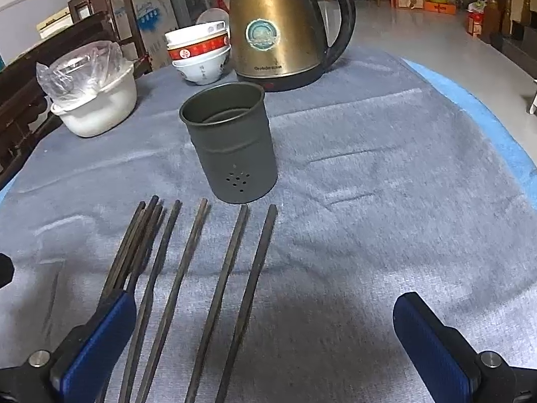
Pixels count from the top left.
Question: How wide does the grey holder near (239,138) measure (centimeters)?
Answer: 7.1 centimeters

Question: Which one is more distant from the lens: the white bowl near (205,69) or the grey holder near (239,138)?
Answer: The white bowl is more distant.

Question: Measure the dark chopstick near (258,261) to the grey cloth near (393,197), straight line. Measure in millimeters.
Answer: About 144 millimeters apart.

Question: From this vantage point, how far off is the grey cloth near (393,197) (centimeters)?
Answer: Around 28.6 centimeters.

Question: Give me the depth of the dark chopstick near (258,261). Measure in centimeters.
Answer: 26.5 centimeters.

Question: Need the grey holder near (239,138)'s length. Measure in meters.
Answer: 0.122 meters, roughly.

